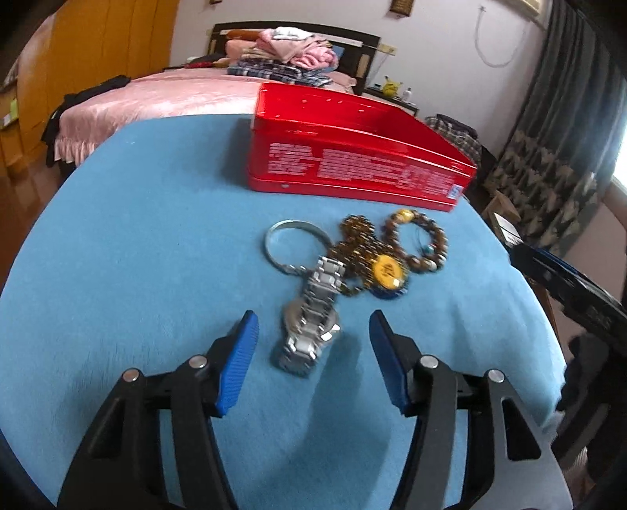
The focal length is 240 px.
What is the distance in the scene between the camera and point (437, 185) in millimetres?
229

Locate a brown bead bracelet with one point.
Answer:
[427,243]

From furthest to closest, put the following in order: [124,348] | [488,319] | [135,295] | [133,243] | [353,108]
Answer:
[353,108] > [488,319] > [133,243] > [135,295] > [124,348]

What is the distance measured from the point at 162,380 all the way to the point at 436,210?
290mm

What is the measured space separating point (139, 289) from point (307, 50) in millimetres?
1405

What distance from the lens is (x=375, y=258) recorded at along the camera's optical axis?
0.537 ft

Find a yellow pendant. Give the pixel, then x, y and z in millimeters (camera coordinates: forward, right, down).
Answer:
[386, 271], at (159, 48, 9)

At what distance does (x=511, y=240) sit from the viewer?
86.9 centimetres

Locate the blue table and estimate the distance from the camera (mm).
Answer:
(137,255), 132 mm

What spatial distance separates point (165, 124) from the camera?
30.0cm

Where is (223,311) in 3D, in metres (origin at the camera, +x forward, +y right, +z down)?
(0.124, -0.051, 0.029)

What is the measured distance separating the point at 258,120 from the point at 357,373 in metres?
0.18

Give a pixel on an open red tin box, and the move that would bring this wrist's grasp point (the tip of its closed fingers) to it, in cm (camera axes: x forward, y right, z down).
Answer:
[353, 165], offset (6.8, 3.3, -11.5)

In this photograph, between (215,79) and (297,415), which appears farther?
(215,79)

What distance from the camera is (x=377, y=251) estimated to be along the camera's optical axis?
168 mm

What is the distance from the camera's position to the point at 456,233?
0.768ft

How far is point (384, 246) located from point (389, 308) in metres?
0.05

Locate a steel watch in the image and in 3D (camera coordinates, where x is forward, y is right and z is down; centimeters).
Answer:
[310,326], at (11.6, -0.3, 3.4)

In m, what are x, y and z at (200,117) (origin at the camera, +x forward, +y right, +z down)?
(0.337, -0.203, -0.248)

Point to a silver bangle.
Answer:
(274, 235)

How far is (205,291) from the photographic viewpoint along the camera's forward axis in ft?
0.42

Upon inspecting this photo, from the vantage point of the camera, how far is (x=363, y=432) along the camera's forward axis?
0.09 meters

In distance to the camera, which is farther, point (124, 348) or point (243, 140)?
point (243, 140)
